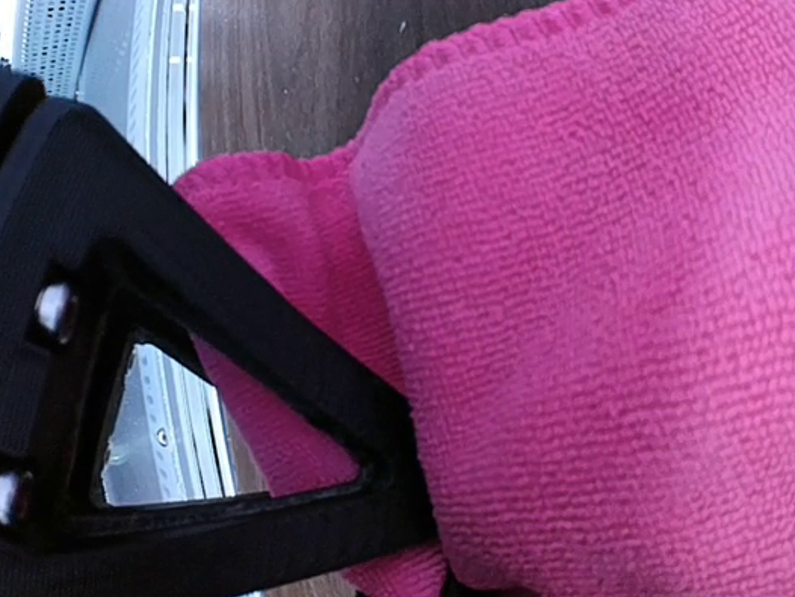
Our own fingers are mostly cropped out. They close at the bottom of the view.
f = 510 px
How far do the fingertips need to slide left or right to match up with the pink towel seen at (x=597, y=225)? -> Right 20 mm
